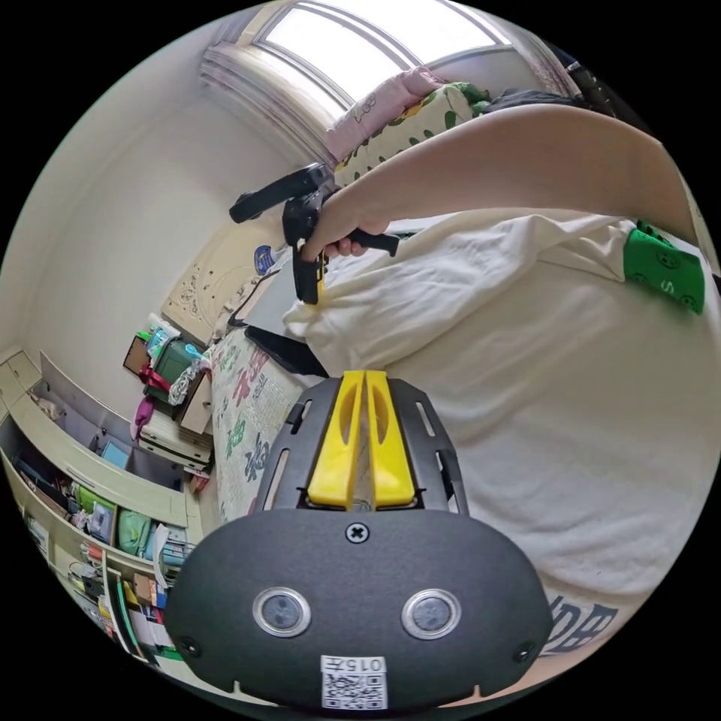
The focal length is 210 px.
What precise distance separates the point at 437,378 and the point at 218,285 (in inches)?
92.97

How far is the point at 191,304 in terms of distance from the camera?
1662 mm

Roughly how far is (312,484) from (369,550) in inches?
1.21

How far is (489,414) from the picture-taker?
5.78 inches

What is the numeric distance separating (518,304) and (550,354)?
63 mm

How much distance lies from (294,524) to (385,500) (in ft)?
0.097

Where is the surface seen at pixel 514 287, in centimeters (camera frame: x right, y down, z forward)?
(15.7, -8.3, 17.5)

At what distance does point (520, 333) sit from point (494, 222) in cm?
16.4

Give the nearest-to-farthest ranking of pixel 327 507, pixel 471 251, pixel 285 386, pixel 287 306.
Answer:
pixel 327 507, pixel 471 251, pixel 285 386, pixel 287 306

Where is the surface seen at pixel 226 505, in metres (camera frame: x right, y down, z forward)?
(-0.303, 0.304, 0.349)

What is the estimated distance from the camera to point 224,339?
1.468 metres

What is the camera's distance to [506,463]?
0.123 meters

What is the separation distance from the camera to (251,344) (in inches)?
31.09

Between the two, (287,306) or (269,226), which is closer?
(287,306)

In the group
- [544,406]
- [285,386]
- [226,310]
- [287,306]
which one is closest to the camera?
[544,406]

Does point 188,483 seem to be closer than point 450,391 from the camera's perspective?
No

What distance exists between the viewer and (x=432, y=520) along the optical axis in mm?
47

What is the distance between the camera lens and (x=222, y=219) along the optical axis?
5.294 feet

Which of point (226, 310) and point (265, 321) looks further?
point (226, 310)

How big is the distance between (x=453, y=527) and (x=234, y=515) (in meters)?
0.457

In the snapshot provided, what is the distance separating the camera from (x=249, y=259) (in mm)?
1861

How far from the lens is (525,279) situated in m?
0.169

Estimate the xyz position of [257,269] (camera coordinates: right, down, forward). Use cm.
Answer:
(-110.4, -101.6, 189.8)
